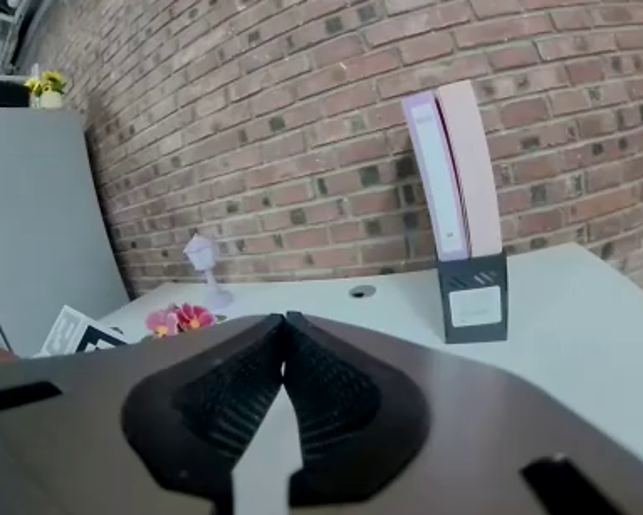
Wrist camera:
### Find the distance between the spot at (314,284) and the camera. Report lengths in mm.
about 647 mm

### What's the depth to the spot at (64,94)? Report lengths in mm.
about 710 mm

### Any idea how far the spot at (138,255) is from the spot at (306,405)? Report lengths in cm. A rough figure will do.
about 106 cm

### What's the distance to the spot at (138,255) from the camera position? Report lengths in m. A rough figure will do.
about 0.88 m

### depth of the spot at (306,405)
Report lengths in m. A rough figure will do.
about 0.11 m

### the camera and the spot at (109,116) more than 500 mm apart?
yes

